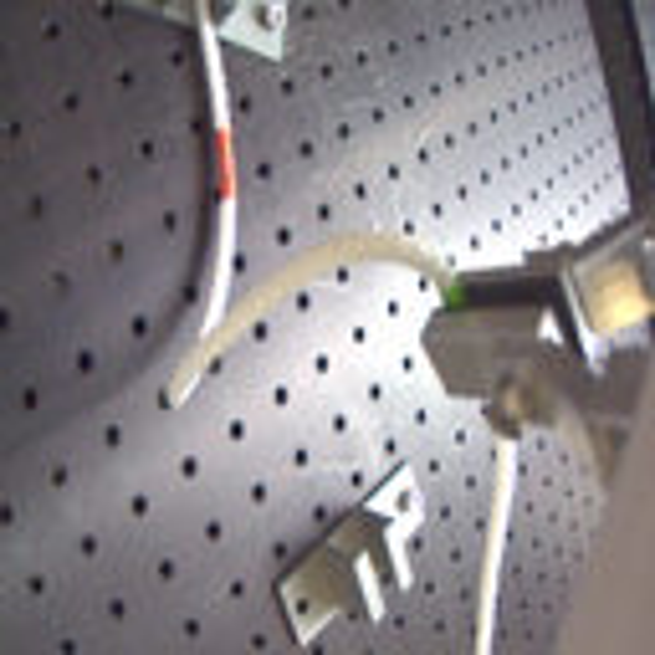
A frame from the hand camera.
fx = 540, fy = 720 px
Determine whether pixel (17, 268) is located at a distance greater than 16 inches from the camera.
No.
Give me the depth of pixel (58, 69). Answer in a sentence.
Pixel (58, 69) sits 7.3 inches from the camera.
Which of pixel (442, 498) or pixel (340, 580) is the shorter distance from the camera? Answer in a sentence.
In the comparison between pixel (442, 498) and pixel (340, 580), the closer to the camera is pixel (340, 580).
In terms of depth, which comes first from the camera: pixel (156, 550) or pixel (514, 125)? Answer in a sentence.
In this photo, of pixel (156, 550) and pixel (514, 125), the one closer to the camera is pixel (156, 550).
At what distance from the camera does pixel (360, 104) appear? Answer in a sentence.
The camera depth at pixel (360, 104) is 10.6 inches.
How far is pixel (58, 69) located from pixel (360, 104)? Answer in a sentence.
As the crow flies, pixel (58, 69) to pixel (360, 104) is 5.9 inches.
